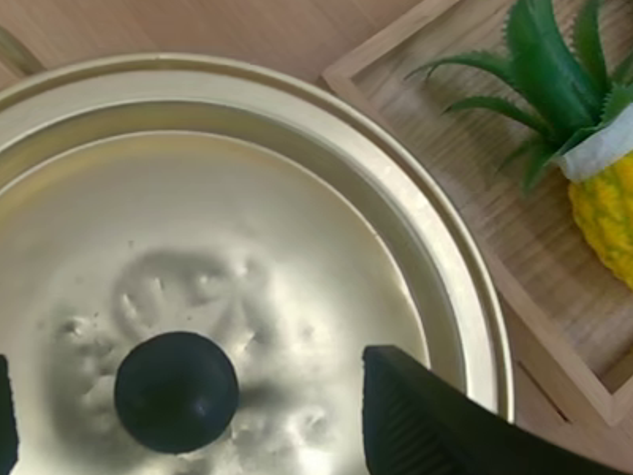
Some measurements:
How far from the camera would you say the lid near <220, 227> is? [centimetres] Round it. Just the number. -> 16
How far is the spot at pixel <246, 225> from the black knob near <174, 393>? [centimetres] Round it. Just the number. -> 5
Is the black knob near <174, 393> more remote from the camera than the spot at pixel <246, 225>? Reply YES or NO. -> NO
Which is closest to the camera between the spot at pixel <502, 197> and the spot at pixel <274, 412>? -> spot at pixel <274, 412>
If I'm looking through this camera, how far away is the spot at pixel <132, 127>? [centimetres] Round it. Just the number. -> 16
